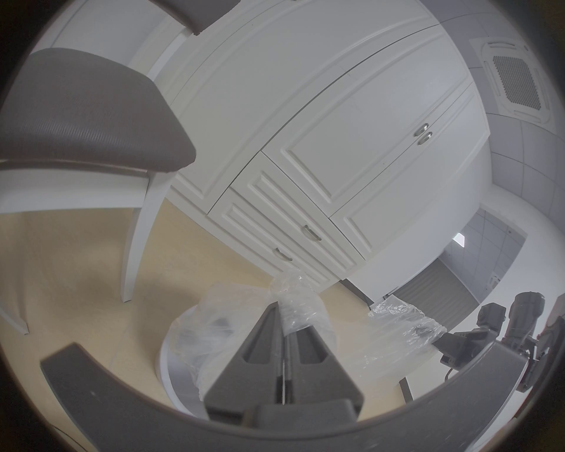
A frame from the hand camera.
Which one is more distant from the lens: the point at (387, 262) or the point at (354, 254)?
the point at (387, 262)
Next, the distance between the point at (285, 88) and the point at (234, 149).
28.4 centimetres
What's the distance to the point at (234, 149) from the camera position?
51.1 centimetres
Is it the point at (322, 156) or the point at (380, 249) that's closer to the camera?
the point at (322, 156)
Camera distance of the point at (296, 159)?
53.8 centimetres
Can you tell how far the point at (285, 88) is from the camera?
41.0 centimetres
